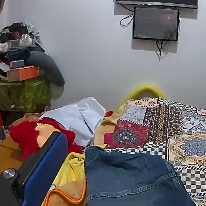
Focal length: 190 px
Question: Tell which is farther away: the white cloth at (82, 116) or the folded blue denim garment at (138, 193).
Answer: The white cloth.

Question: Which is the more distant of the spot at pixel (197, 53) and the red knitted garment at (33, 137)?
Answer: The spot at pixel (197, 53).

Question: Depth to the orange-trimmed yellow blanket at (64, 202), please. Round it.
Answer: 0.43 m.

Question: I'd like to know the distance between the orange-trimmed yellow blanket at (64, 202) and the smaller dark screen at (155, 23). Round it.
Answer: 1.53 m.

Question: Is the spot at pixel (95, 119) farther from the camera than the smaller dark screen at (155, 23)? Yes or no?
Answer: No.

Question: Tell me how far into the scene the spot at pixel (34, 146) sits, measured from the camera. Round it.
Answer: 0.71 m.

